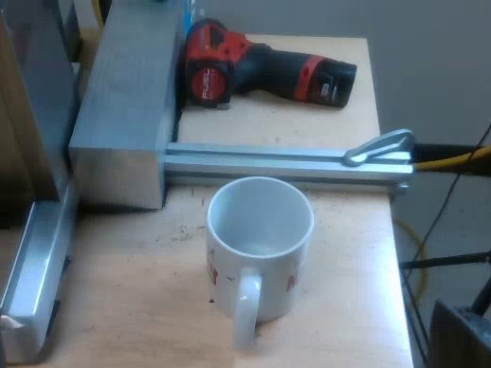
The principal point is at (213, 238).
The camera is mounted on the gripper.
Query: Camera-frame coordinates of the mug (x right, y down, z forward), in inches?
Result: (1.6, 0.3, 20.3)
